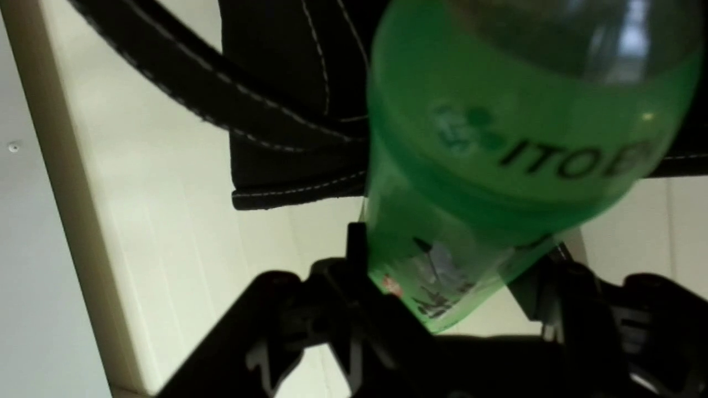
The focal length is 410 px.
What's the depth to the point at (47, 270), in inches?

23.1

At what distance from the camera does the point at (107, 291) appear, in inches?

25.7

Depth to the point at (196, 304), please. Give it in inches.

22.3

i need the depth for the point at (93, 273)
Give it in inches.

25.7

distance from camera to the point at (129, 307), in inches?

25.1

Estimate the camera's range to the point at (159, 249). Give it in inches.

22.4

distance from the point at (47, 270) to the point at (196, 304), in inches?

9.0

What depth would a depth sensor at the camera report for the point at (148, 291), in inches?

23.8

